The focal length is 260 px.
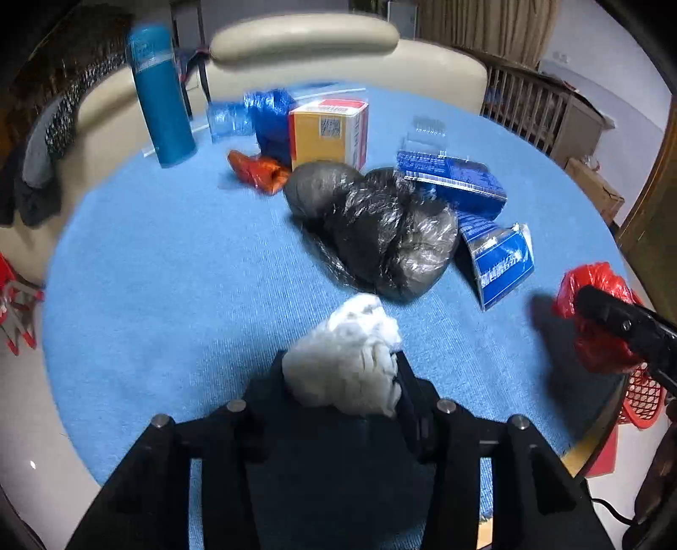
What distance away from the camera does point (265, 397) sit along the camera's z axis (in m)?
0.083

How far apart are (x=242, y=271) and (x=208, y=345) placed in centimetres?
5.6

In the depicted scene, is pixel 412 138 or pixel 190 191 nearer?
pixel 190 191

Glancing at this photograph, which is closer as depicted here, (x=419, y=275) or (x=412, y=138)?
(x=419, y=275)

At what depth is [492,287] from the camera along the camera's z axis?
0.477ft

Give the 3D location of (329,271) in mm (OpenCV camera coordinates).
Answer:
(-5, -12, 166)

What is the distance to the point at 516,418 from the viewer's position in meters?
0.064

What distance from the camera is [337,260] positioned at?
15.0cm

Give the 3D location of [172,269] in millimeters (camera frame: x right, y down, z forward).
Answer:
(-125, -16, 169)

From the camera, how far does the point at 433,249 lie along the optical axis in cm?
12.3

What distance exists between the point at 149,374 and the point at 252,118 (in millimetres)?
193

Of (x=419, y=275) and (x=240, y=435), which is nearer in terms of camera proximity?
(x=240, y=435)

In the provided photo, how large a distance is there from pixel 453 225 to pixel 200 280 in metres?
0.162

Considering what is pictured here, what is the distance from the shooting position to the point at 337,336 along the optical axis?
3.86 inches

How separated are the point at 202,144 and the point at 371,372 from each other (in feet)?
1.390

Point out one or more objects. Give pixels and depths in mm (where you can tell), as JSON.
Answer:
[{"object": "round blue-clothed table", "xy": [169, 275], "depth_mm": 165}, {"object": "orange wrapper", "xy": [258, 169], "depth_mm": 204}, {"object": "yellow box", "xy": [326, 136], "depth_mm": 154}, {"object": "blue flask", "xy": [161, 93]}, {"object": "red bag", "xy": [597, 356]}, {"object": "crumpled white paper wad", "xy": [347, 351], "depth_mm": 95}]

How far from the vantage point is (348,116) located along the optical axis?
141mm

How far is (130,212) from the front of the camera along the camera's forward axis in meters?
0.226
